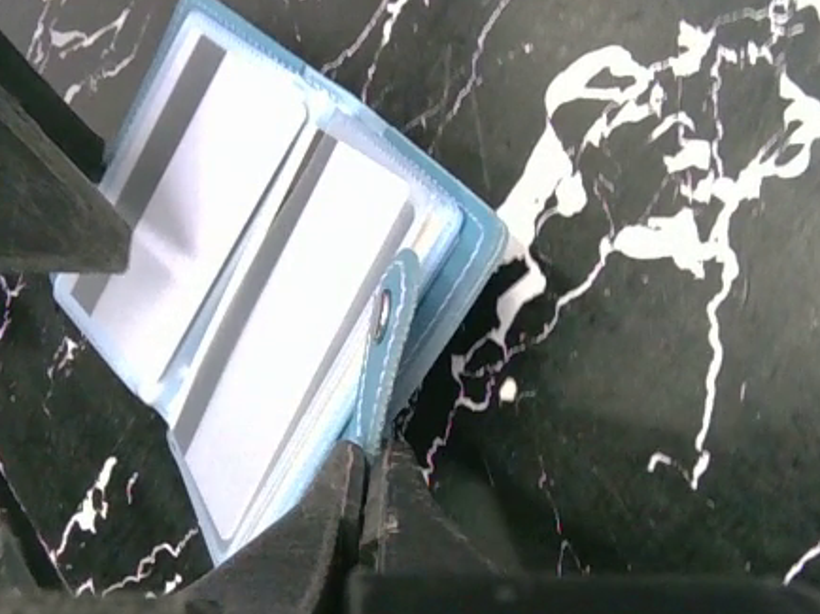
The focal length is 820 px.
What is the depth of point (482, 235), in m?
0.151
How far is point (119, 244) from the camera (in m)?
0.193
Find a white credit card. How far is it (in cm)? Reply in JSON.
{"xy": [342, 221], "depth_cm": 17.8}
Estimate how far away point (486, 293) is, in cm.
18.2
